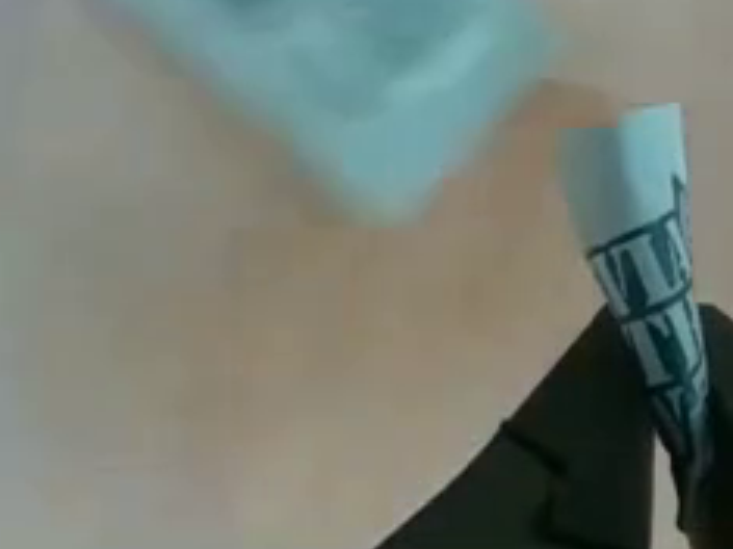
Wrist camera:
**Please determine how far apart the surface at column 347, row 85 and the packet at column 669, row 354 are. Use a full sentence.**
From the surface at column 347, row 85 to the packet at column 669, row 354 it is 6.5 centimeters.

**Is the surface at column 422, row 257 less than 30 centimeters out from the lens? Answer yes or no.**
yes

**Give the depth of the packet at column 669, row 354 relative to the camera. Use a full sentence.**
The packet at column 669, row 354 appears at a camera distance of 8.7 centimeters.

**The surface at column 307, row 469 — depth? Use a full sentence.**
The camera depth at the surface at column 307, row 469 is 14.5 centimeters.

**What distance separates the surface at column 135, row 544 from the camera? Use a full sentence.**
In camera coordinates, the surface at column 135, row 544 has a depth of 14.7 centimeters.

**Measure the straight-line distance from the surface at column 135, row 544 to the surface at column 422, row 257. Use a full sentence.**
From the surface at column 135, row 544 to the surface at column 422, row 257 it is 5.4 centimeters.

**What distance is there between the surface at column 307, row 469 and the surface at column 98, row 419? Use a full sentence.**
The surface at column 307, row 469 and the surface at column 98, row 419 sit about 2.8 centimeters from each other.

**Please tell me the depth of the surface at column 347, row 85 as seen from the camera. Use a full sentence.**
The range from the camera to the surface at column 347, row 85 is 13.6 centimeters.

